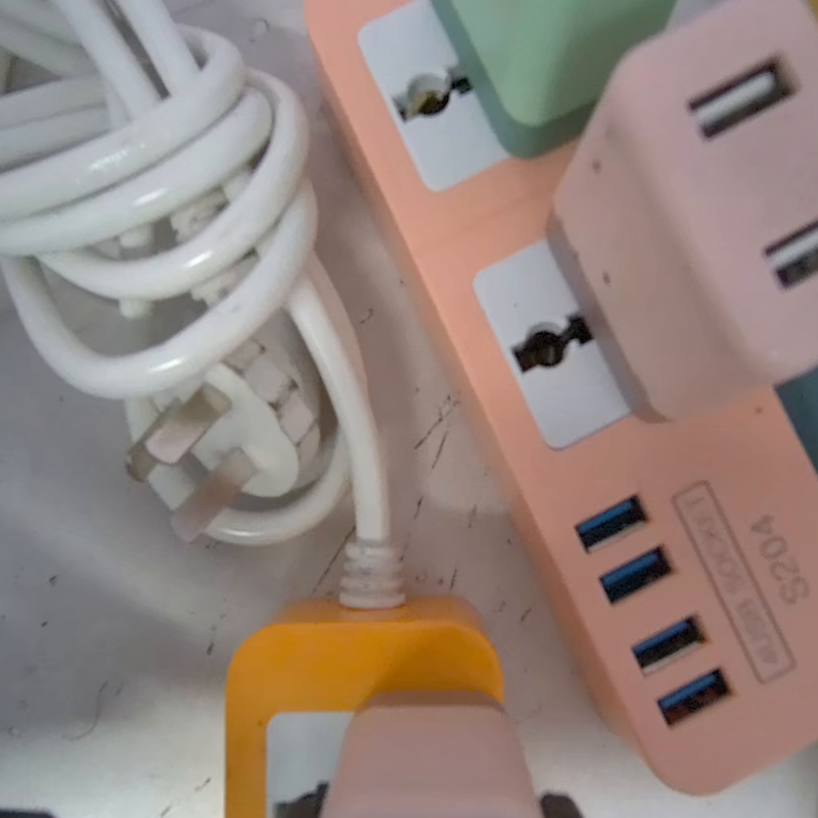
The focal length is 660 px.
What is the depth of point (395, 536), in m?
0.148
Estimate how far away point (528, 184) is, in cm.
12.3
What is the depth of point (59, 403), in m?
0.152
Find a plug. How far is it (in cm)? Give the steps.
Location: (741, 237)
Edge pixels: (638, 46), (809, 369)
Apparent size = √((809 - 638)² + (369 - 46)²) = 365 px
Physical size ≈ 4.0 cm
Depth = focal length × physical size / apparent size = 660 × 4.0 / 365 = 7.2 cm
